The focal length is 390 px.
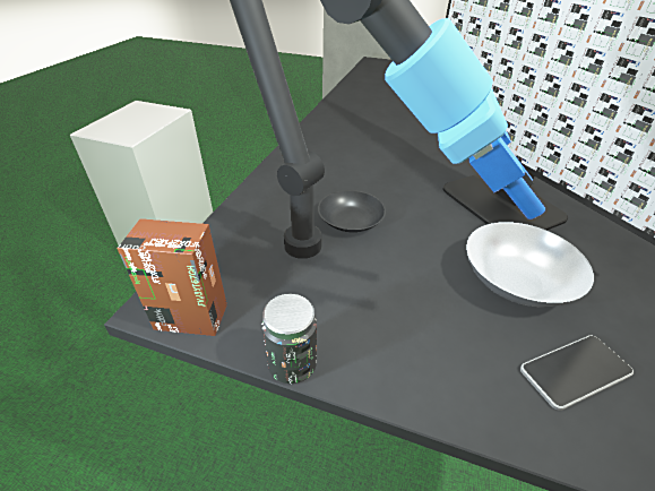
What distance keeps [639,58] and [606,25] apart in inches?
2.78

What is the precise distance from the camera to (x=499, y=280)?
2.211 ft

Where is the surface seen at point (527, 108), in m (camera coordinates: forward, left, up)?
(0.733, -0.371, 0.255)

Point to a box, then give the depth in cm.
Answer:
[175, 275], 49.6 cm

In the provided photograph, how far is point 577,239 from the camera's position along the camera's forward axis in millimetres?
770

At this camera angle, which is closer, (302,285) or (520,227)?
(302,285)

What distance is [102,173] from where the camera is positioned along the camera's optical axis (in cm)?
167.1

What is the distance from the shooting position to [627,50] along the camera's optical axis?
0.570 m

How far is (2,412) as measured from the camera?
4.604 ft

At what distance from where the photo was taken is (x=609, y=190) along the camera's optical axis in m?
0.646

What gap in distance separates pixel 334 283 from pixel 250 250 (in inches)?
6.90

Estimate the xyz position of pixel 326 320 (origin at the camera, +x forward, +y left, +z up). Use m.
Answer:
(0.603, 0.002, -0.118)

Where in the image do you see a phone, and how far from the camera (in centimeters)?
(576, 371), 53.7 centimeters

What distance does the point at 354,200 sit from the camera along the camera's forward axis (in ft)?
2.722

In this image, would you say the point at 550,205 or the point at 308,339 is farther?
the point at 550,205

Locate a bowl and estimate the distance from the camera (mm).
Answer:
(351,210), 819 mm

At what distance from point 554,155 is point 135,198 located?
160.3 cm

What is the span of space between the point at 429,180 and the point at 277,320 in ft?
1.986

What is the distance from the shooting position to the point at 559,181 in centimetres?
71.9
